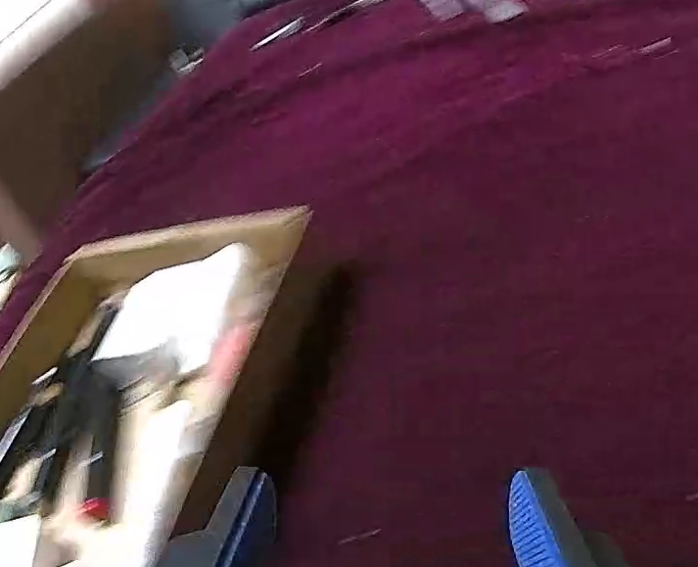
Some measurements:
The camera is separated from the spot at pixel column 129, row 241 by 0.337 m.
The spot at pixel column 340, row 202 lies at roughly 0.332 m from the camera.
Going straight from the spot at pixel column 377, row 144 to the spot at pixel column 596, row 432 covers 0.234 m.
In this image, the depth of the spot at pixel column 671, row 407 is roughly 0.168 m.
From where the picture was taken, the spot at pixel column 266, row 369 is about 0.240 m away.
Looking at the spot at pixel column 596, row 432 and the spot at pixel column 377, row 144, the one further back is the spot at pixel column 377, row 144.
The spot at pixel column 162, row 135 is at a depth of 0.554 m.
